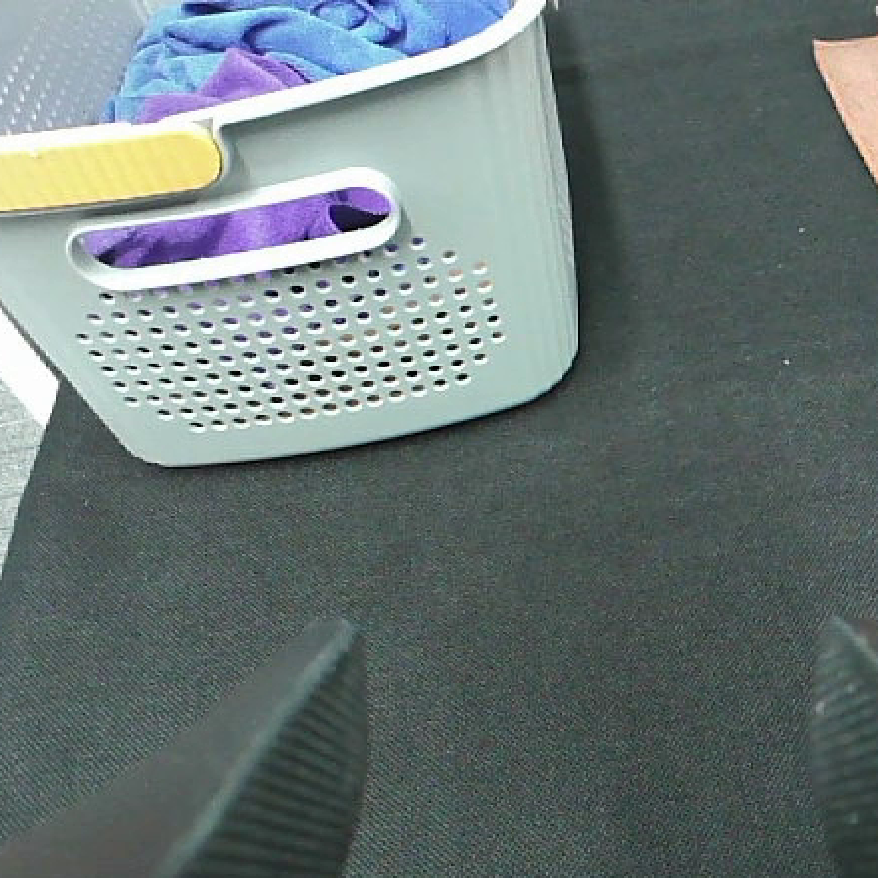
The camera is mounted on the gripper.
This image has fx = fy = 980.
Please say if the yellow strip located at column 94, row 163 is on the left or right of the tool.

left

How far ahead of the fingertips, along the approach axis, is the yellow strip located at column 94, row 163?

23.9 cm

